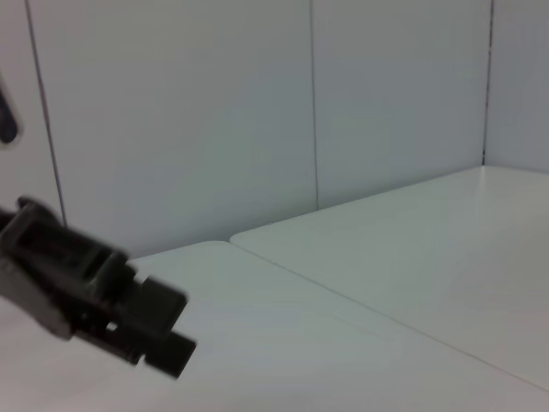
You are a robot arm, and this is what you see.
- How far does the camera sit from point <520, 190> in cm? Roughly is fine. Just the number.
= 93
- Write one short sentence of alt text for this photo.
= A blurry black gripper hangs over plain white surfaces in front of pale upright panels.
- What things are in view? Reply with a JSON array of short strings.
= ["black gripper", "white panels at the back", "white flat surfaces", "dark rounded object at the left edge"]
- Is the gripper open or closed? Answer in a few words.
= Hard to tell; it looks nearly closed.
